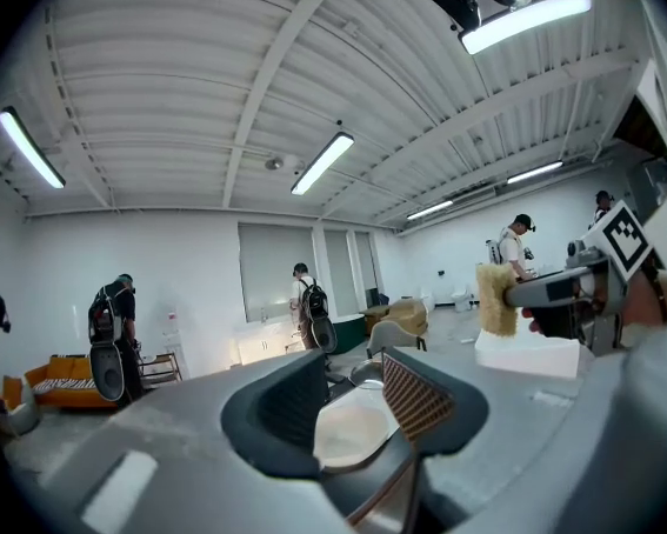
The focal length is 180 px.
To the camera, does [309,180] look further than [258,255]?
No

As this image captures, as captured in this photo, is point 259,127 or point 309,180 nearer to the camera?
point 259,127

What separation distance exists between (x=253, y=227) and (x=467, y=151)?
3.728m

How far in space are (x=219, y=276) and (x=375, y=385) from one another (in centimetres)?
275.3

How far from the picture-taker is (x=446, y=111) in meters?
1.287

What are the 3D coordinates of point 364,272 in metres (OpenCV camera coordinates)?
(0.738, 0.133, 4.229)

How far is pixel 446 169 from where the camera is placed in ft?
7.806

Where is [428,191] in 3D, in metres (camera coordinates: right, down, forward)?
(1.902, -1.521, 3.079)

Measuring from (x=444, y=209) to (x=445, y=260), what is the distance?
1.236 metres

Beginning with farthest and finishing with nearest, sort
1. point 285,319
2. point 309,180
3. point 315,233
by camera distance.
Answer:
point 315,233
point 285,319
point 309,180

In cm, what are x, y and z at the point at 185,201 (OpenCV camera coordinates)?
(-226.5, -95.7, 217.5)

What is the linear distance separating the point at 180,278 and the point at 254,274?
117.1cm

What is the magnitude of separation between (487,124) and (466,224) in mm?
2449

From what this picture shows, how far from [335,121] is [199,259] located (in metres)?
2.656

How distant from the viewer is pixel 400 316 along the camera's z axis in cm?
288.5

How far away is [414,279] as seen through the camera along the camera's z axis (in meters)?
4.580

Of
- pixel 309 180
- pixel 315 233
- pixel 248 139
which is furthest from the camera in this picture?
pixel 315 233

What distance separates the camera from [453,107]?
1225mm

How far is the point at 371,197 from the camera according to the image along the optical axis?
126.43 inches

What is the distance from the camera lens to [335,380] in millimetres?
588

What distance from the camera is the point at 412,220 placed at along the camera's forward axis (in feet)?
13.988

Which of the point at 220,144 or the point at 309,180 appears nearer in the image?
the point at 220,144

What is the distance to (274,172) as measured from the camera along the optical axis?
2196 mm
